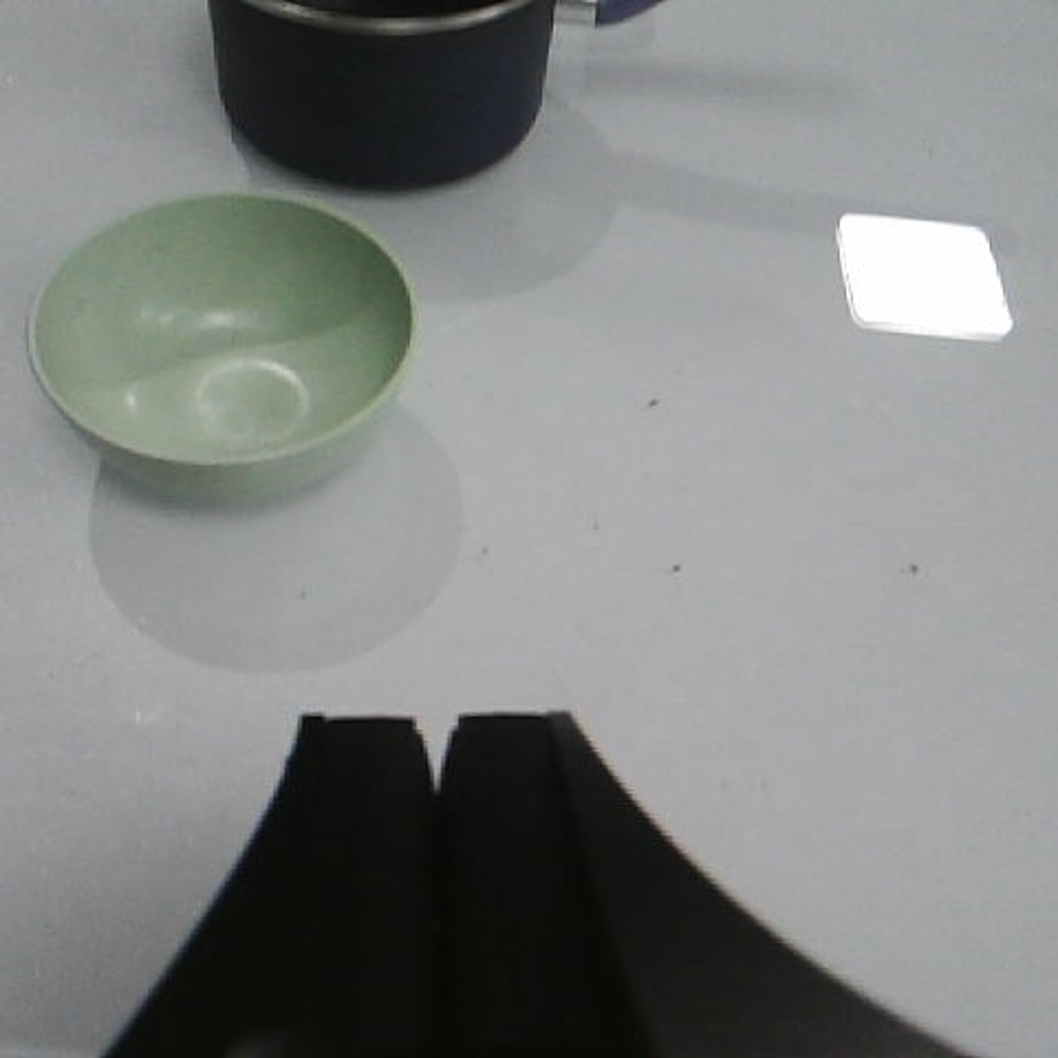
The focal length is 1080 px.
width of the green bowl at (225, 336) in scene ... 13.2 cm
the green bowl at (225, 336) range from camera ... 45.5 cm
